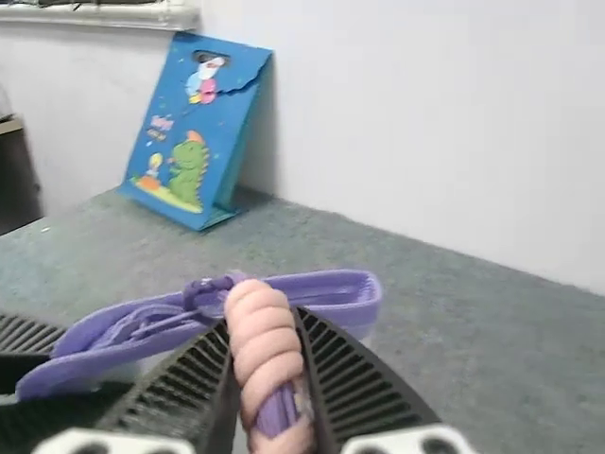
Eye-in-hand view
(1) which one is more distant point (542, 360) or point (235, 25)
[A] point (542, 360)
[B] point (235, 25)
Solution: [B]
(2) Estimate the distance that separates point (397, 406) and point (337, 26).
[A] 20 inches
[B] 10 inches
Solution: [A]
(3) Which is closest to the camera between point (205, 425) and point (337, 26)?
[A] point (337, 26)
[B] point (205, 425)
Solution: [B]
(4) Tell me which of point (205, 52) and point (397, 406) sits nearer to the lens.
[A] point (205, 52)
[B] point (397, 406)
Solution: [B]
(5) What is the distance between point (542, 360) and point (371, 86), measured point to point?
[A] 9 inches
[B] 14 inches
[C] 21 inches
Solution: [B]
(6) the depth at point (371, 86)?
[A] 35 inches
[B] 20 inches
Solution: [B]
